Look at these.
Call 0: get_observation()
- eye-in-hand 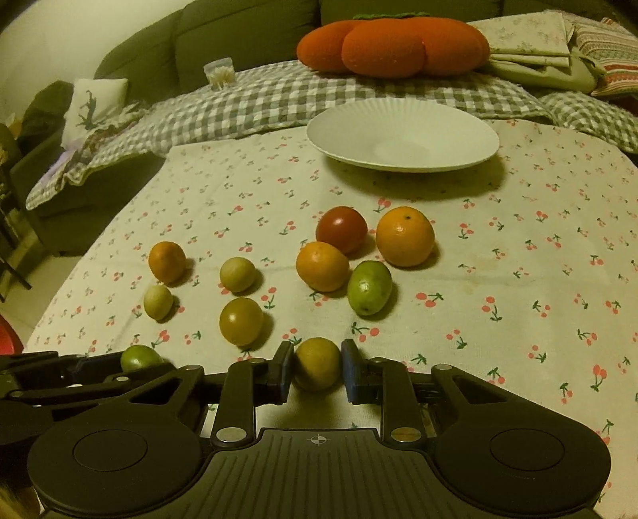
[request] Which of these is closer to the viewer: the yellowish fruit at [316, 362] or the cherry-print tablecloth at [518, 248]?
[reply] The yellowish fruit.
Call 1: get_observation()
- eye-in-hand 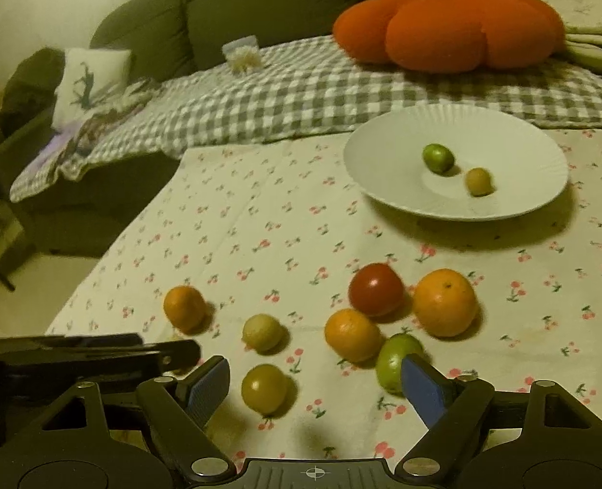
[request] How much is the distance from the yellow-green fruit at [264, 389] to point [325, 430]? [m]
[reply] 0.044m.
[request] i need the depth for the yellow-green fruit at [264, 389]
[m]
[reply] 0.201m.
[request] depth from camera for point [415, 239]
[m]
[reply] 0.281m.
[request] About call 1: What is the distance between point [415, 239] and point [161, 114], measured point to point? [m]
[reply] 0.596m.
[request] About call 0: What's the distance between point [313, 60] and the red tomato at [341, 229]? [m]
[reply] 0.388m.
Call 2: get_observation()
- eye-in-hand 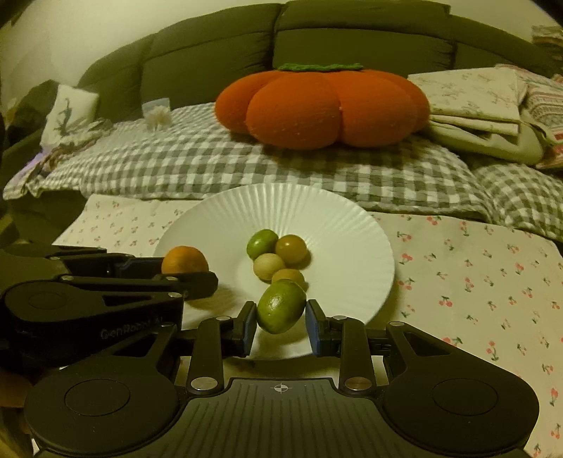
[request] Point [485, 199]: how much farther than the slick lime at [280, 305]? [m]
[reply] 0.145m.
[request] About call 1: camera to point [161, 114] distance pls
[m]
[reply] 0.662m.
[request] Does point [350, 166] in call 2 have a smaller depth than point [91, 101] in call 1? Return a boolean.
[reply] True
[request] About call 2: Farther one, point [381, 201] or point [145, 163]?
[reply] Point [145, 163].
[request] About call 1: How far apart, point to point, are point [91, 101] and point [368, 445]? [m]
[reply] 1.389m.
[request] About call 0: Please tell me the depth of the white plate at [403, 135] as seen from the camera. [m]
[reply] 0.334m.
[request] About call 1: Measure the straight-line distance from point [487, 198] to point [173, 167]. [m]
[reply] 0.521m.
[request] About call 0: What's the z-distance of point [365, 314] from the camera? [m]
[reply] 0.176m.
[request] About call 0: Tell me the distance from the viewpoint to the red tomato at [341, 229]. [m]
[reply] 0.207m.
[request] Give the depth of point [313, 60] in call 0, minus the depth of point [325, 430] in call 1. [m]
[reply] 0.220m.
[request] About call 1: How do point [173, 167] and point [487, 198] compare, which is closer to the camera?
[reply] Point [487, 198].
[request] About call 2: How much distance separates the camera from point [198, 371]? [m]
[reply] 0.063m.
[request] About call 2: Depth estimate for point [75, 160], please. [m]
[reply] 0.525m.
